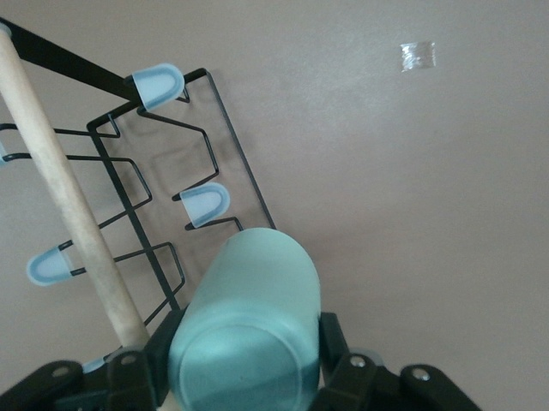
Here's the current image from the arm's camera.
Input: What depth does the camera see the spot at 497,54 at? Use a full sentence.
Output: Measured from the camera, the spot at 497,54 is 0.293 m away.
Input: Checking: how far is the spot at 296,92 from my camera right now? Use a full sentence.
Output: By my estimate, the spot at 296,92 is 0.311 m from the camera.
Input: Which of the pale green tapered plastic cup located at 246,329 or the spot at 35,24 is the shorter distance from the camera? Use a full sentence.
Output: Weighing the pale green tapered plastic cup located at 246,329 against the spot at 35,24 for camera distance, the nearer is the pale green tapered plastic cup located at 246,329.
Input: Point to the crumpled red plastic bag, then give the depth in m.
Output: This image doesn't seem to have a crumpled red plastic bag in it.
